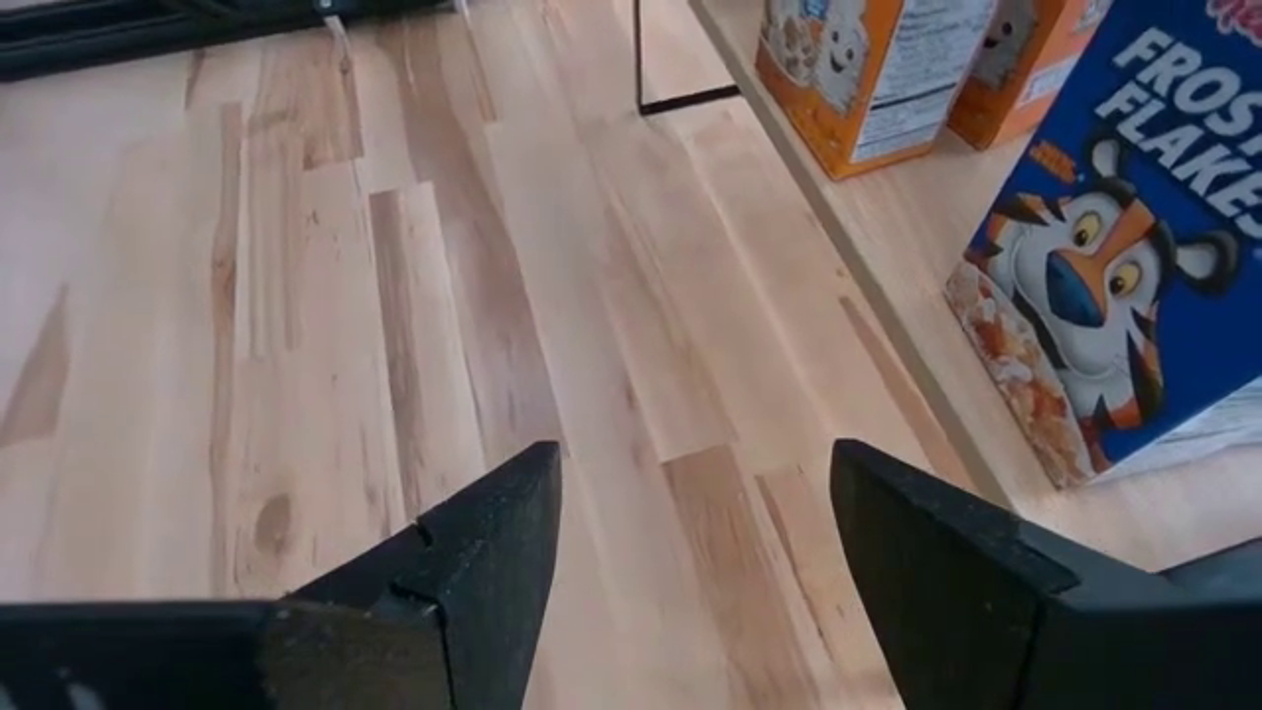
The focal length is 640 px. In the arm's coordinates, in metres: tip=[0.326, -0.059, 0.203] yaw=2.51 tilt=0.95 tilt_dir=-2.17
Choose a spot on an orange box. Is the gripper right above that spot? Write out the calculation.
Orange box: pixel (864, 60)
Where the gripper would land: (684, 659)
Offset right in the picture ≈ 0.057 m
Offset up in the picture ≈ 0.141 m
Picture right, in the arm's axes = (cos(yaw), sin(yaw)) = (cos(2.51), sin(2.51)) = (-0.807, 0.590)
Picture up, in the arm's axes = (-sin(yaw), cos(yaw)) = (-0.590, -0.807)
Move = offset right × picture right + offset up × picture up = 0.057 × (-0.807, 0.590) + 0.141 × (-0.590, -0.807) = (-0.129, -0.080) m
Goal = tip + move = (0.326, -0.059) + (-0.129, -0.080) = (0.197, -0.139) m
Length of the move = √((-0.129)² + (-0.080)²) = 0.152 m
Lined up (within 0.02 m)? 0.152 ≥ 0.02, so no
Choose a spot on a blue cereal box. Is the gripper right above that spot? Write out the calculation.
Blue cereal box: pixel (1107, 284)
Where the gripper would land: (684, 659)
Offset right in the picture ≈ 0.093 m
Offset up in the picture ≈ 0.047 m
Picture right, in the arm's axes = (cos(yaw), sin(yaw)) = (cos(2.51), sin(2.51)) = (-0.807, 0.590)
Picture up, in the arm's axes = (-sin(yaw), cos(yaw)) = (-0.590, -0.807)
Move = offset right × picture right + offset up × picture up = 0.093 × (-0.807, 0.590) + 0.047 × (-0.590, -0.807) = (-0.103, 0.017) m
Goal = tip + move = (0.326, -0.059) + (-0.103, 0.017) = (0.223, -0.042) m
Length of the move = √((-0.103)² + 0.017²) = 0.104 m
Lined up (within 0.02 m)? 0.104 ≥ 0.02, so no
